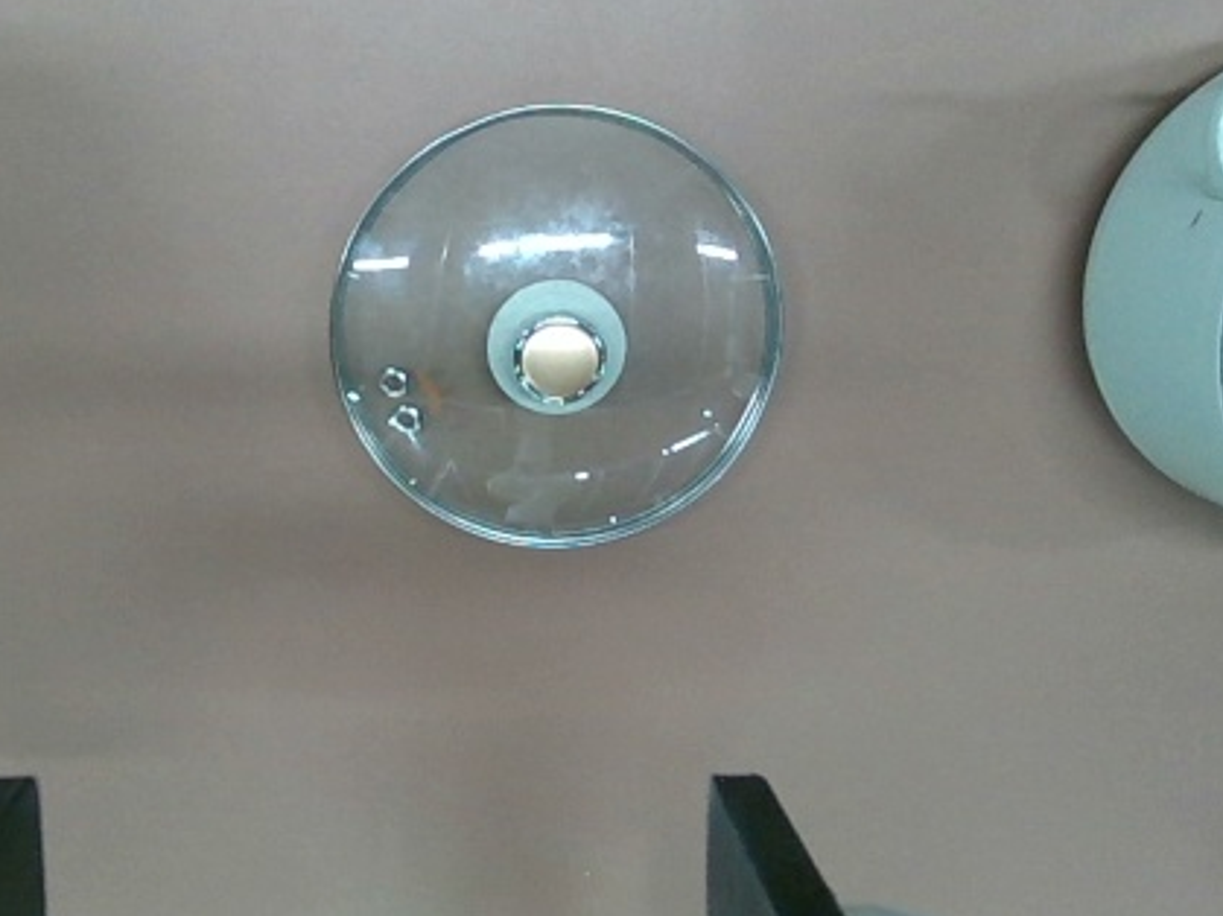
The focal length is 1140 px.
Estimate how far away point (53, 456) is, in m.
0.617
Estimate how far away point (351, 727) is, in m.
0.650
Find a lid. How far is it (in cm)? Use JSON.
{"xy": [553, 310], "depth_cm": 55.5}
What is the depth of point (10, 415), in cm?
61.2
